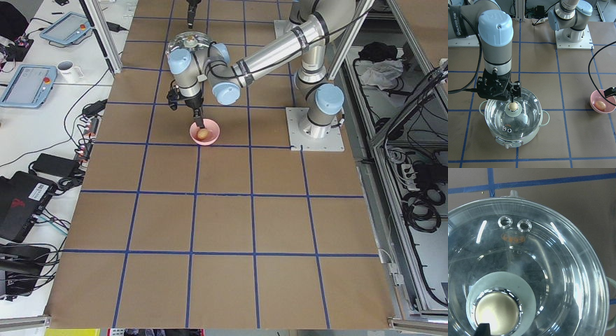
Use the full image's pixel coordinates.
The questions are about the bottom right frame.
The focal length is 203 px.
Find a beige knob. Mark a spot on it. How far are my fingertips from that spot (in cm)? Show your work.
Where the fingertips would meet: at (551, 326), depth ≈ 16.0 cm
Beige knob: at (497, 312), depth ≈ 17.6 cm
Forward = object depth − fingertip depth = 17.6 − 16.0 = 1.6 cm
Right of the fingertips ≈ -4.6 cm
Down from the fingertips ≈ -0.5 cm
Distance = √(forward² + right² + down²) = √(1.6² + (-4.6)² + (-0.5)²) = 4.9 cm
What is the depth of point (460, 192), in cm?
37.0
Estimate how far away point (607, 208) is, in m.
0.387
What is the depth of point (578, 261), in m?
0.255
